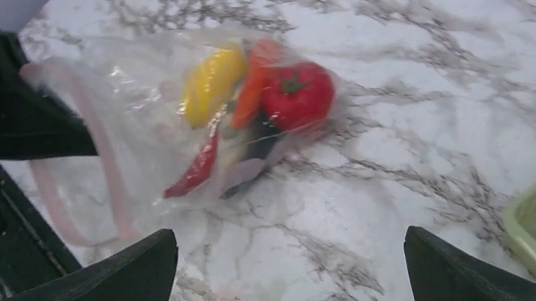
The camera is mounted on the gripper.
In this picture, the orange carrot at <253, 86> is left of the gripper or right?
left
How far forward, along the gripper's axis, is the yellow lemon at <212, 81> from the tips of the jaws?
approximately 25.9 cm
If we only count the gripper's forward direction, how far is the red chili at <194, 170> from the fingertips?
approximately 17.7 cm
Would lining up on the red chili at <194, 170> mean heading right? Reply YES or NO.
NO
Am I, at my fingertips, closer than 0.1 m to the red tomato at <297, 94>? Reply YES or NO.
NO
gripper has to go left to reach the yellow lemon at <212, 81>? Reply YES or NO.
YES
